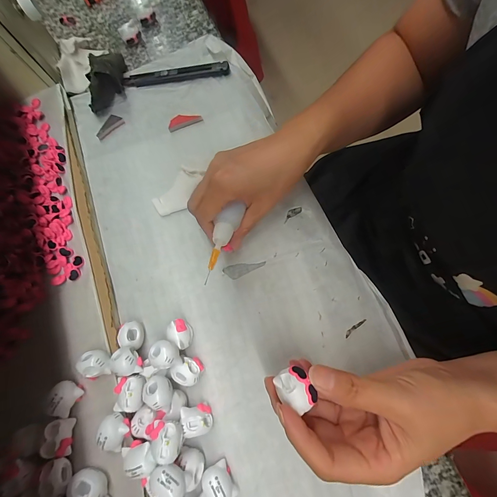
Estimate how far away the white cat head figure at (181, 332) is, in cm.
23.8
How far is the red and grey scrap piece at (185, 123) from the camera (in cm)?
31.2
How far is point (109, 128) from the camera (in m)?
0.318
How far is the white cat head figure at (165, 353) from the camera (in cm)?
21.8
